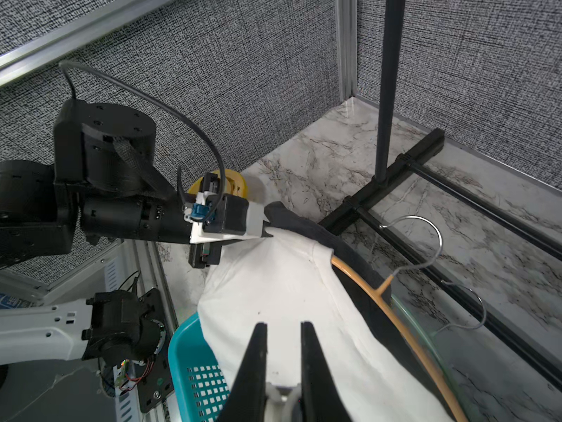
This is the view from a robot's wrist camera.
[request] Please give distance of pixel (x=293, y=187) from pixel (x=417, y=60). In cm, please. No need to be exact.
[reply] approximately 41 cm
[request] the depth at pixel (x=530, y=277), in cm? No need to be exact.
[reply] approximately 38 cm
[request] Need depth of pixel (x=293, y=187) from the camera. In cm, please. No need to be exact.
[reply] approximately 61 cm
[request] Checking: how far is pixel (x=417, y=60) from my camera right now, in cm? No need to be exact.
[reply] approximately 55 cm
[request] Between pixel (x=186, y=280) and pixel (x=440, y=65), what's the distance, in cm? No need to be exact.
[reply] approximately 72 cm
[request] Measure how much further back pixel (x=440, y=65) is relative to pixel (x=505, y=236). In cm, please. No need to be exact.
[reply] approximately 9 cm
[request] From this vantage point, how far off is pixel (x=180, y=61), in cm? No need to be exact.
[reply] approximately 51 cm
